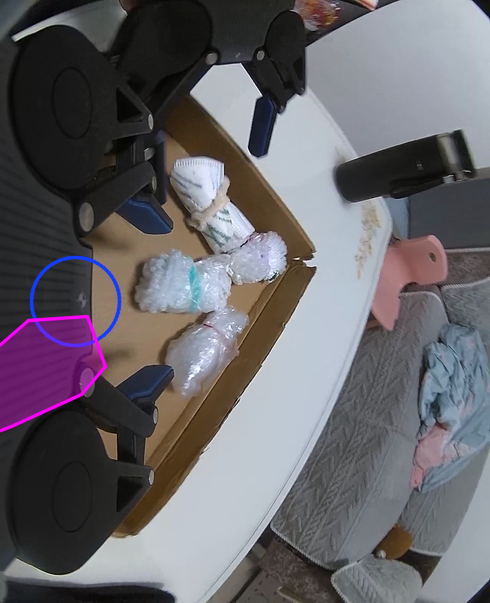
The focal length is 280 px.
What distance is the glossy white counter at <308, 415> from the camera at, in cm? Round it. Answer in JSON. {"result_cm": 34}
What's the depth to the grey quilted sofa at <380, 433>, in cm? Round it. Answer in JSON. {"result_cm": 81}
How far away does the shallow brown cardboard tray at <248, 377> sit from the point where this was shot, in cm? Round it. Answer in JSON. {"result_cm": 23}
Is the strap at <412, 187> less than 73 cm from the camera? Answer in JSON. {"result": true}
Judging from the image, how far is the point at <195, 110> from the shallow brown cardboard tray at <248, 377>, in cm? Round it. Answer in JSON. {"result_cm": 24}
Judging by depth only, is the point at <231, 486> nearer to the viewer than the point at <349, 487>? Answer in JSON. {"result": true}
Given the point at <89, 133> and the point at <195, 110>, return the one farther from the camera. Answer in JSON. {"result": "point at <195, 110>"}
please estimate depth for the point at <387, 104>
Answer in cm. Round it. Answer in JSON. {"result_cm": 83}
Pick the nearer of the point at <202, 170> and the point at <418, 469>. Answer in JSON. {"result": "point at <202, 170>"}
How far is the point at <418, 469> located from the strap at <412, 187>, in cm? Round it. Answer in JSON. {"result_cm": 120}
